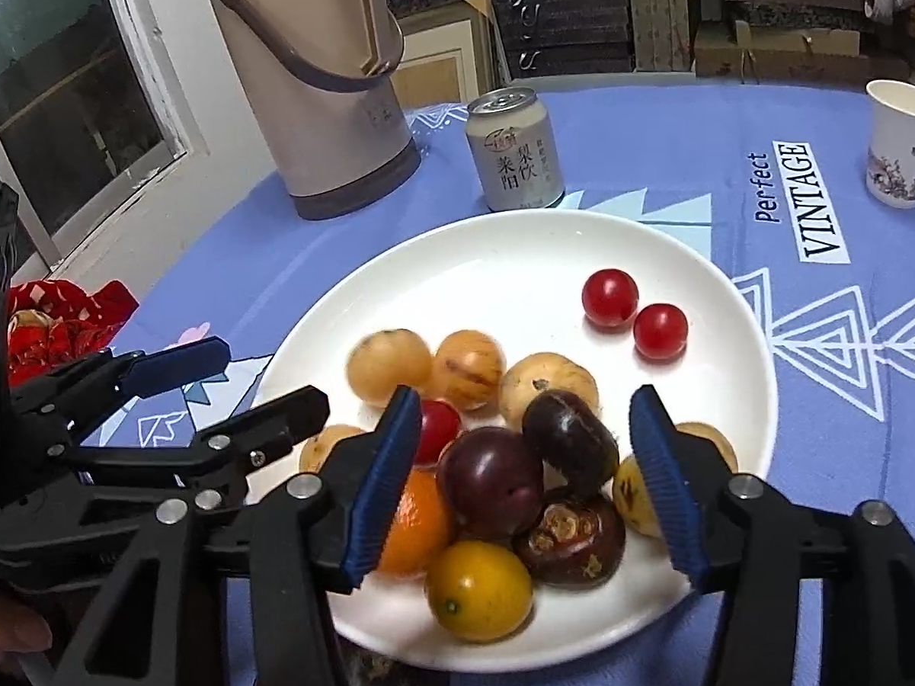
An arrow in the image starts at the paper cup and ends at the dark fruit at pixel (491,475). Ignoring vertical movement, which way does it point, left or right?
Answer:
Left.
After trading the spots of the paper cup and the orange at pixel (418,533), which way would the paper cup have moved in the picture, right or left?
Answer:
Left.
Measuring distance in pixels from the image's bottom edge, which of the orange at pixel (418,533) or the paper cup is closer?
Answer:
The orange.
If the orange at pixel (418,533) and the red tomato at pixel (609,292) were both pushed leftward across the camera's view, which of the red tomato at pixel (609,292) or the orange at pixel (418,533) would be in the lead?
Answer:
The orange.
